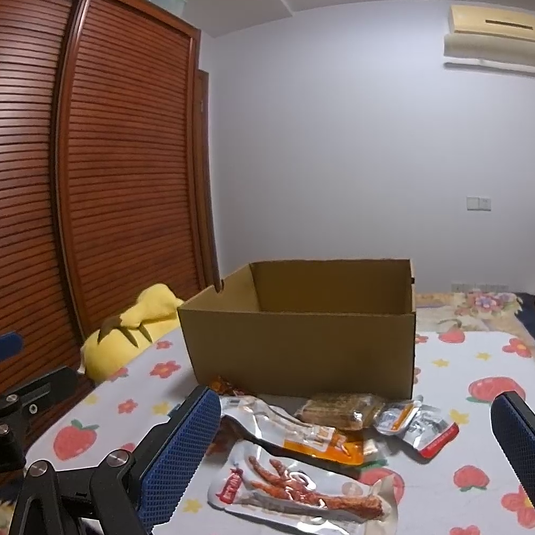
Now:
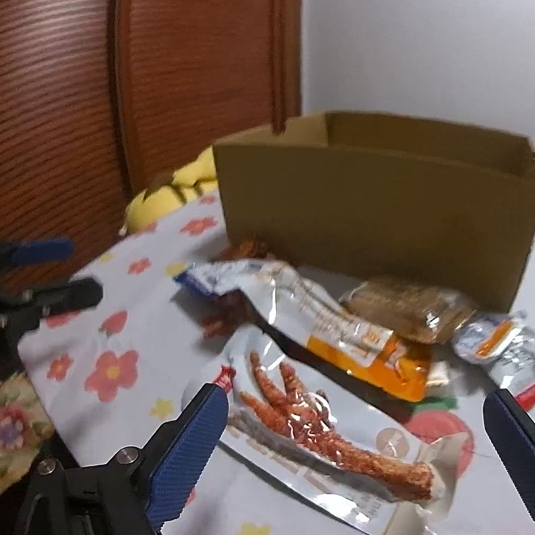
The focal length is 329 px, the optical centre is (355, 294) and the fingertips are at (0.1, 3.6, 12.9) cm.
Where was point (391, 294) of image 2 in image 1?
[328, 405]
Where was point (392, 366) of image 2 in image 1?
[339, 448]
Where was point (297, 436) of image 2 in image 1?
[294, 498]
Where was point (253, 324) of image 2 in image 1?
[244, 440]
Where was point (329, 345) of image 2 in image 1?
[298, 443]
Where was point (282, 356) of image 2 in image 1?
[269, 455]
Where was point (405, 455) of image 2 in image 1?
[361, 494]
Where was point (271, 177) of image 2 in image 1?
[228, 335]
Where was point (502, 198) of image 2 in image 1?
[387, 330]
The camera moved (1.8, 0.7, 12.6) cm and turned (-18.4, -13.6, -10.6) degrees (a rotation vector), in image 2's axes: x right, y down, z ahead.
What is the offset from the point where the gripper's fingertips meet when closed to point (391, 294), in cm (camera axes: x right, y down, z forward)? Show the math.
In image 1: (328, 405)
Lens distortion: small
With the camera's turn undone = (328, 405) rotated by (18.4, 13.6, 10.6) degrees = (397, 296)
Disparity in x = 397 - 391 = 6 px, too small to triangulate
Depth ≈ 23.3 cm
Right of the camera = (x - centre x) · depth / focal length = (391 - 355) · 23.3 / 329 = 2.5 cm
Down from the camera = (y - centre y) · depth / focal length = (294 - 294) · 23.3 / 329 = 0.0 cm
From the fingertips = (right, down, depth) - fingertips = (2.5, 0.0, 23.3) - (0.1, 3.6, 12.9) = (2.4, -3.6, 10.4) cm
Is that point where the fingertips would close? no
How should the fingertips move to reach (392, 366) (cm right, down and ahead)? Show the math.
In image 1: (339, 448)
Lens distortion: too large to triangulate
Depth ≈ 19.7 cm
Right of the camera = (x - centre x) · depth / focal length = (392 - 355) · 19.7 / 329 = 2.2 cm
Down from the camera = (y - centre y) · depth / focal length = (366 - 294) · 19.7 / 329 = 4.3 cm
From the fingertips = (right, down, depth) - fingertips = (2.2, 4.3, 19.7) - (0.1, 3.6, 12.9) = (2.1, 0.7, 6.8) cm
Is that point where the fingertips would close? no
